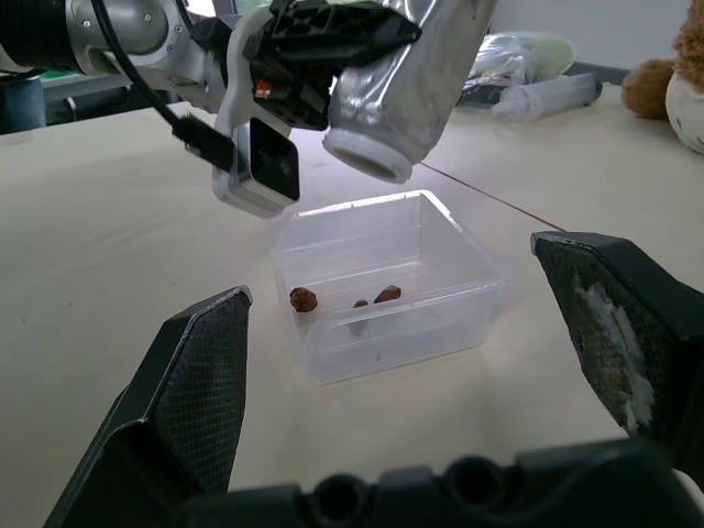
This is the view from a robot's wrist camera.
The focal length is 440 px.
### which one closer to camera, the point at (x=486, y=72) or the point at (x=649, y=268)?
1) the point at (x=486, y=72) 2) the point at (x=649, y=268)
2) the point at (x=649, y=268)

### Find the distance between the point at (x=486, y=72) and the point at (x=649, y=268).
1) 949 millimetres 2) 1701 millimetres 3) 530 millimetres
3) 530 millimetres

### Looking at this photo, what's the depth of the point at (x=332, y=361)?
1) 202 millimetres 2) 375 millimetres 3) 696 millimetres
1) 202 millimetres

### How far from the point at (x=332, y=361) is the point at (x=551, y=261)?
1) 84 millimetres 2) 129 millimetres
2) 129 millimetres

